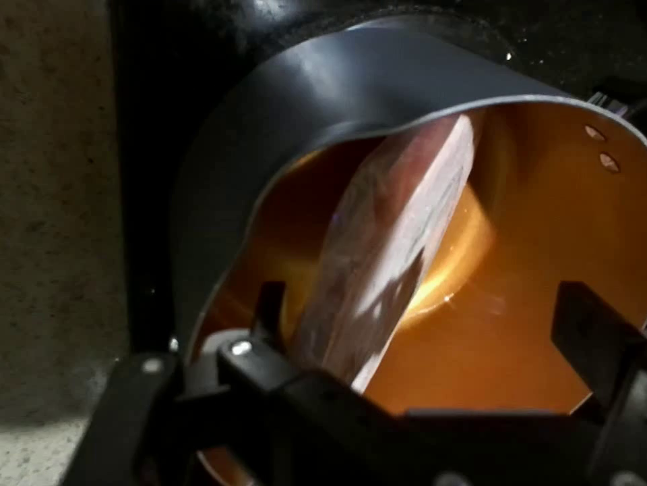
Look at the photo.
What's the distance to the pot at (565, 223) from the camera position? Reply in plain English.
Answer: Measured from the camera, the pot at (565, 223) is 28.9 centimetres away.
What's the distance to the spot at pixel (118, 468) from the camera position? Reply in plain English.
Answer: Measured from the camera, the spot at pixel (118, 468) is 8.0 centimetres away.
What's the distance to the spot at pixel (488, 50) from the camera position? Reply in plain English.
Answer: Measured from the camera, the spot at pixel (488, 50) is 30.6 centimetres away.
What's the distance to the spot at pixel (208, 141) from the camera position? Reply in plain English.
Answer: Measured from the camera, the spot at pixel (208, 141) is 21.8 centimetres away.
